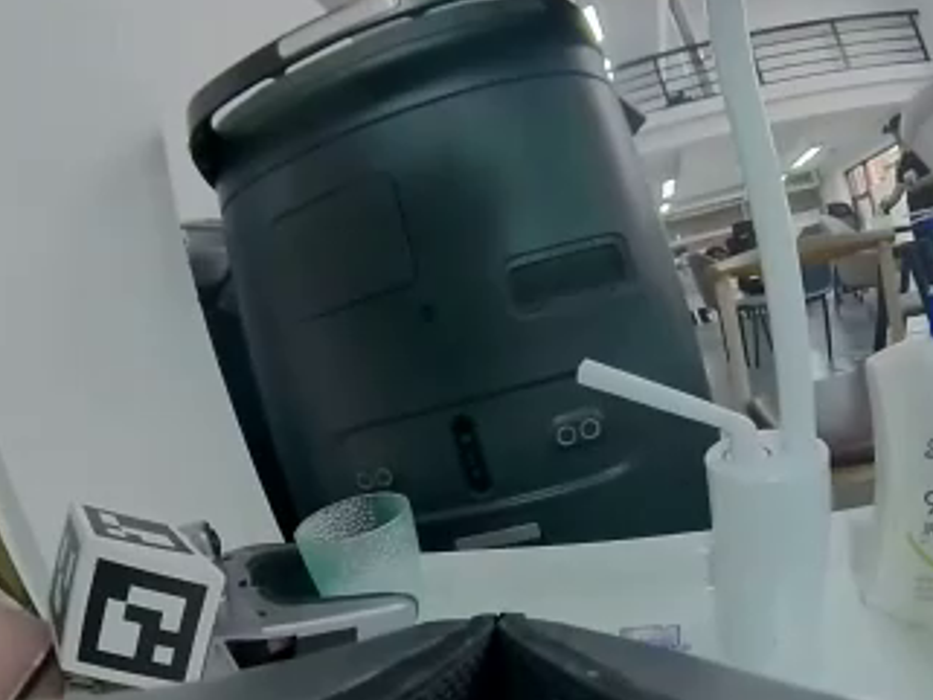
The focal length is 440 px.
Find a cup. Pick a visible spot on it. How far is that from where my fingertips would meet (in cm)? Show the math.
Where the fingertips would meet: at (478, 604), depth ≈ 10.7 cm
Cup: at (356, 541), depth ≈ 24.8 cm
Ahead = object depth - fingertip depth = 24.8 - 10.7 = 14.1 cm
Right of the fingertips ≈ -8.2 cm
Down from the fingertips ≈ 3.3 cm
Distance = sqrt(ahead^2 + right^2 + down^2) = sqrt(14.1^2 + (-8.2)^2 + 3.3^2) = 16.6 cm
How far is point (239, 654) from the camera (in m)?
0.195
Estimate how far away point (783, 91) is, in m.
3.998
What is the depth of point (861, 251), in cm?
68.9
